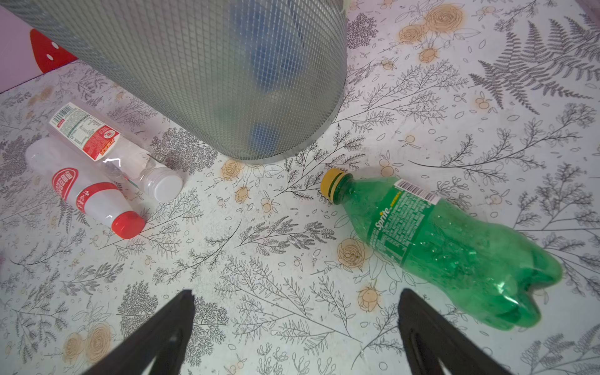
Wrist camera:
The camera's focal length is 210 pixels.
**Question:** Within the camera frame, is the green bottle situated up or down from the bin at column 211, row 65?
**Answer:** Down.

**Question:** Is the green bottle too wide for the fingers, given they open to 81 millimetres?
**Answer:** No.

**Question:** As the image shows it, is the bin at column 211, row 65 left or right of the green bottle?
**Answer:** Left.

